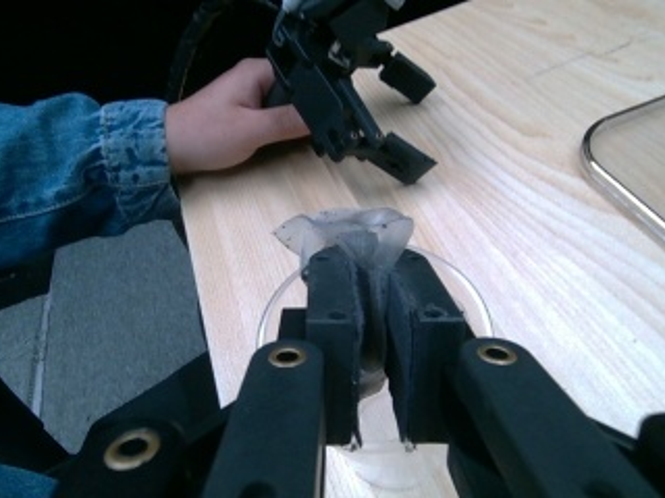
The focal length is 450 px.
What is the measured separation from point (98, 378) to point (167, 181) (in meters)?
0.908

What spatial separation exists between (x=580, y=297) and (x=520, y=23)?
0.981 feet

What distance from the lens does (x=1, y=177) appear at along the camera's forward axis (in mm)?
287

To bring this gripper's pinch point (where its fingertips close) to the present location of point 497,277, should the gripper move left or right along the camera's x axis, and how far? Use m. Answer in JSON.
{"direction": "right", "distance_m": 0.083}

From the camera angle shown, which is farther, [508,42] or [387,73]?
[508,42]

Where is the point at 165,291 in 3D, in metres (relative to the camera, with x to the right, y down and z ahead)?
(-0.438, 0.112, 1.174)

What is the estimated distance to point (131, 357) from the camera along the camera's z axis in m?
1.061

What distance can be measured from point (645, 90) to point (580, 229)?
0.482ft

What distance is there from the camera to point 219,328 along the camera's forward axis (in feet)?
0.856

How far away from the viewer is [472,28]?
426 millimetres

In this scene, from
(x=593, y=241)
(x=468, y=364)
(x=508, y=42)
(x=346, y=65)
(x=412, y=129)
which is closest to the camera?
(x=468, y=364)

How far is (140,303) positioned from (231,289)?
0.993m

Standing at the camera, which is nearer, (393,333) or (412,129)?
(393,333)

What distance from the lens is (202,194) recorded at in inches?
13.50

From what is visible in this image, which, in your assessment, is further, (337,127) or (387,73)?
(387,73)

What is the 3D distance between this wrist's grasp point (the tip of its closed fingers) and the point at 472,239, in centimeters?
17.3

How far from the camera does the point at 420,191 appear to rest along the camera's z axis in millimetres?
301

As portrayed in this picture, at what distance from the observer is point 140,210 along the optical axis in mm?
329

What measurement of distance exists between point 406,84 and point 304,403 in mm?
335

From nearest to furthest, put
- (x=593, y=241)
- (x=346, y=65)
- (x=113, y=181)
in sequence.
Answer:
(x=593, y=241) < (x=346, y=65) < (x=113, y=181)

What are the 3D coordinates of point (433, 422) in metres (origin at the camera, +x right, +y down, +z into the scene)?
(0.018, 0.031, 0.080)

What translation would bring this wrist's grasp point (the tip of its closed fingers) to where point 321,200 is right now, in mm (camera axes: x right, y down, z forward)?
(-15, -40, 201)

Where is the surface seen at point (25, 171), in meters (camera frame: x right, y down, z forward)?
(-0.203, -0.052, 0.294)

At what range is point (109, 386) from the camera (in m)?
1.020

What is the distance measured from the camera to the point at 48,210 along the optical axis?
30.2 centimetres

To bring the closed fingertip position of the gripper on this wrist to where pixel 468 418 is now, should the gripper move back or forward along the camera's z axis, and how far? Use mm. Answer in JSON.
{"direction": "back", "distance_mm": 43}

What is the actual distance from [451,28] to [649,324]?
0.333 metres
